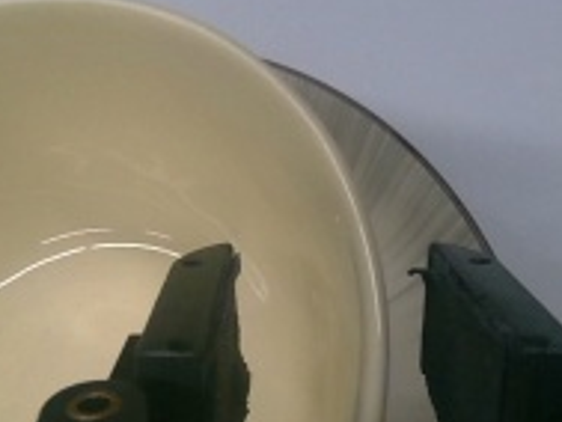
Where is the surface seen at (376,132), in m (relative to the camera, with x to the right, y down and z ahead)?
(0.020, -0.017, 0.140)

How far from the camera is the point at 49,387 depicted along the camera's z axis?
155 millimetres

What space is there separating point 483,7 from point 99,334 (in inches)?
5.41

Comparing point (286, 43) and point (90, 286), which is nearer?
point (90, 286)

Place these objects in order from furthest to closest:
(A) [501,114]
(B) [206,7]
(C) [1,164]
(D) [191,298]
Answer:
(B) [206,7] → (A) [501,114] → (C) [1,164] → (D) [191,298]

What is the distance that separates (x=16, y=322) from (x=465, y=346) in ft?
0.39

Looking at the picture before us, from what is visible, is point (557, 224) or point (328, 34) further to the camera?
point (328, 34)

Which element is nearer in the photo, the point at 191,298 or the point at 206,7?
the point at 191,298

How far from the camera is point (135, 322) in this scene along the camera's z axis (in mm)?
158

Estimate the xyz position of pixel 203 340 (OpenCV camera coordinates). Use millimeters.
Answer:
(-9, 15, 74)

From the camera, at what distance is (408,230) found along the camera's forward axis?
0.14m

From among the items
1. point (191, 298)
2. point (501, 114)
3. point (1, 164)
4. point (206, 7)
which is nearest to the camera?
point (191, 298)

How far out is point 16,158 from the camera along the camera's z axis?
0.498 feet

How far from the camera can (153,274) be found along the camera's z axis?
6.40 inches

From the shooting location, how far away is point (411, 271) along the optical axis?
0.445ft

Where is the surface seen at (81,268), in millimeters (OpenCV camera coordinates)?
(-51, 15, 165)

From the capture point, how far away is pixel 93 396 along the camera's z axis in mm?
69

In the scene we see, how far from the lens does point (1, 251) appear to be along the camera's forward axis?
16.3cm

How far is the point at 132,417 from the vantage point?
0.07 meters

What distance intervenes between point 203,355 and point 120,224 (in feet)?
0.32

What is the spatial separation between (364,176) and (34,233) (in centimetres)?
8.5

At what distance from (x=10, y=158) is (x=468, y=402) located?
11.7 centimetres
